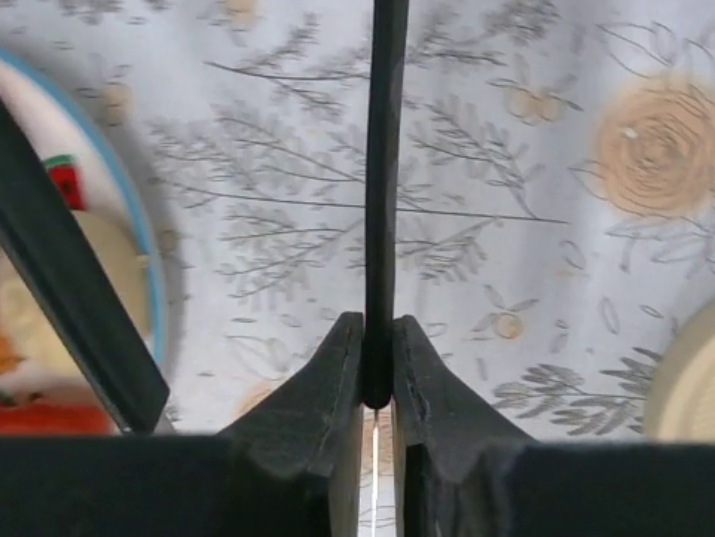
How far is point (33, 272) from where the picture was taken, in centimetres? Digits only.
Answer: 12.1
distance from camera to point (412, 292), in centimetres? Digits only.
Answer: 23.2
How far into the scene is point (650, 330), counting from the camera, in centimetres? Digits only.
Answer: 21.6
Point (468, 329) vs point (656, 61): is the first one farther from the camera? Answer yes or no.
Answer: yes
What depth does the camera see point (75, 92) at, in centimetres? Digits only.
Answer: 24.8
